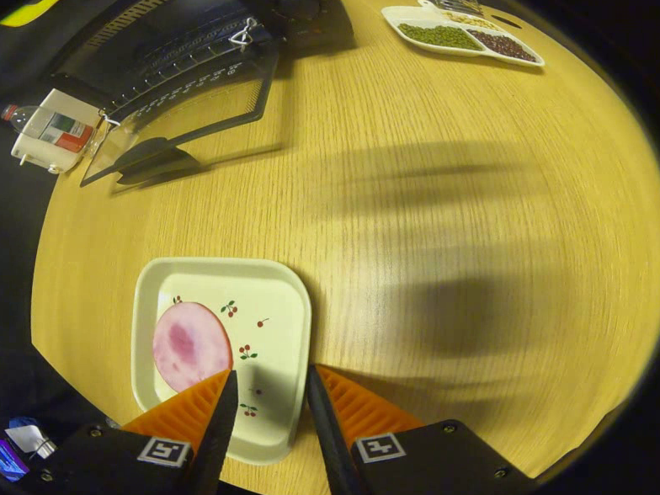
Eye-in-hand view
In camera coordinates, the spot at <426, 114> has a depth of 166 millimetres.
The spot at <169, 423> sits 67 millimetres from the camera.
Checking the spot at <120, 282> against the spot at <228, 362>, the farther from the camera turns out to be the spot at <120, 282>.
